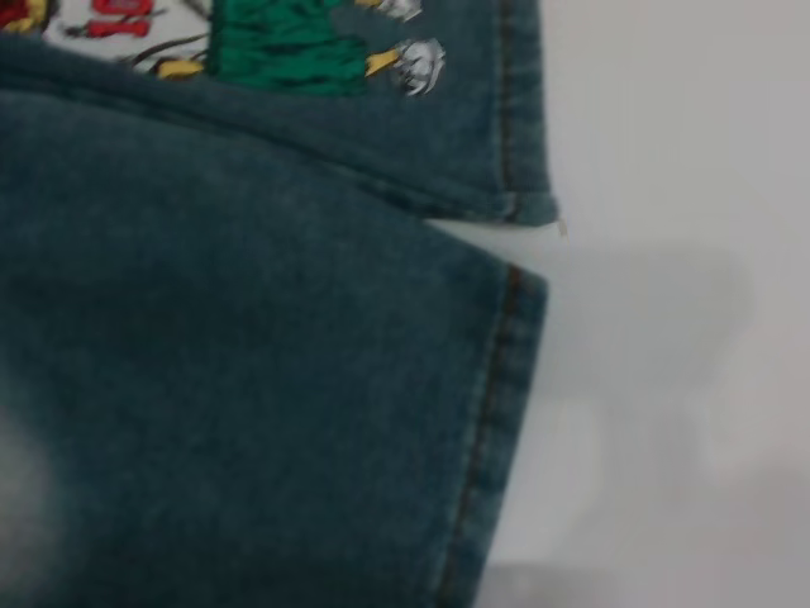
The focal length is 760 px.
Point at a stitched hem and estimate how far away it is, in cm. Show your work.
Pixel: (510, 370)
Edges: (473, 436), (515, 446)
Apparent span = sqrt((515 - 473)^2 + (446 - 436)^2) = 43 px
Actual span: about 1.4 cm
Distance from the camera = focal length * actual span / apparent span = 760 * 1.4 / 43 = 24.7 cm
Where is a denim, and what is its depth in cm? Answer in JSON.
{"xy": [266, 379], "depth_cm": 24.2}
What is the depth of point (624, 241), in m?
0.27
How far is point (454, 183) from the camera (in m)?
0.25
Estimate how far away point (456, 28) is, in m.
0.28
